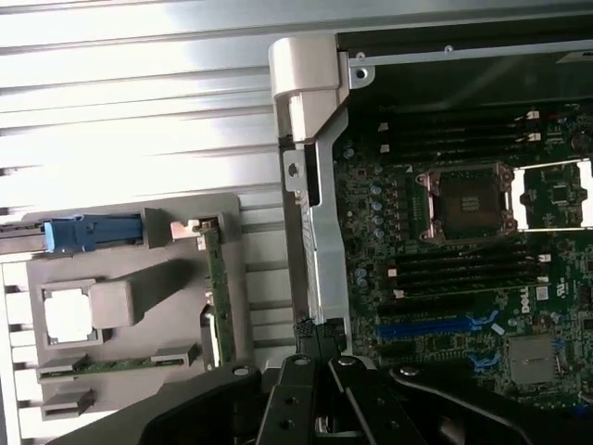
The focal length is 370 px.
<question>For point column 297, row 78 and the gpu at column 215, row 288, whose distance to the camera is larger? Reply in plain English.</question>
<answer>Between point column 297, row 78 and the gpu at column 215, row 288, the object deeper in the scene is the gpu at column 215, row 288.</answer>
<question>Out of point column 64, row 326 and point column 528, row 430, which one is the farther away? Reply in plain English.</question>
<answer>Comparing point column 528, row 430 and point column 64, row 326, the more distant object is point column 64, row 326.</answer>
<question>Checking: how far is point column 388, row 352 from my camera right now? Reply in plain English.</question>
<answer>The camera is separated from point column 388, row 352 by 35.7cm.</answer>
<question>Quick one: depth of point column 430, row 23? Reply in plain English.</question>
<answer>From the viewpoint of this photo, point column 430, row 23 is 35.9cm away.</answer>
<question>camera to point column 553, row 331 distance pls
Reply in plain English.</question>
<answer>In camera coordinates, point column 553, row 331 has a depth of 36.0cm.</answer>
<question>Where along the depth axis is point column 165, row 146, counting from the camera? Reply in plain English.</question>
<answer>The range from the camera to point column 165, row 146 is 36.6cm.</answer>
